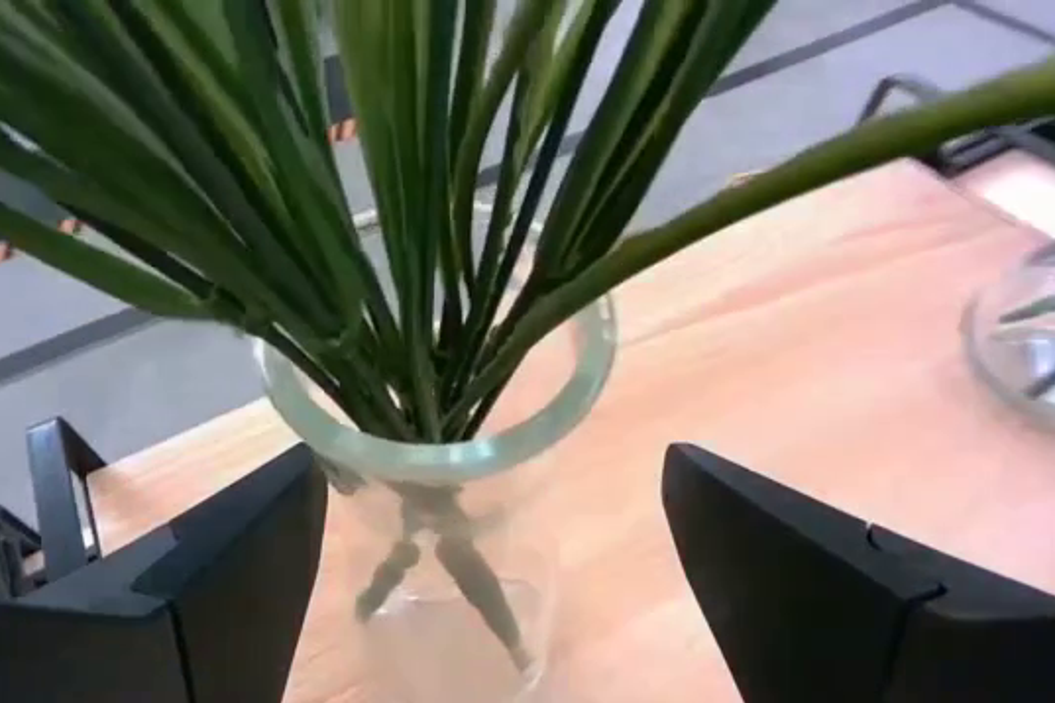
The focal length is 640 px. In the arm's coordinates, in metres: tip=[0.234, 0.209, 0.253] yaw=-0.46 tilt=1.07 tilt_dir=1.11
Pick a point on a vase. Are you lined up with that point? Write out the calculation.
Vase: pixel (1012, 315)
Spot straight below the gripper: (472, 680)
Gap right in the image: about 0.253 m
Gap up in the image: about 0.148 m
Image right, in the arm's axes = (cos(yaw), sin(yaw)) = (cos(-0.46), sin(-0.46)) = (0.896, -0.444)
Image up, in the arm's axes = (-sin(yaw), cos(yaw)) = (0.444, 0.896)
Move = gap right * image right + gap up * image up = 0.253 * (0.896, -0.444) + 0.148 * (0.444, 0.896) = (0.292, 0.020) m
Goal = tip + move = (0.234, 0.209) + (0.292, 0.020) = (0.526, 0.229) m
Distance to move = sqrt(0.292^2 + 0.020^2) = 0.293 m
Lined up (within 0.02 m)? 0.293 >= 0.02, so no
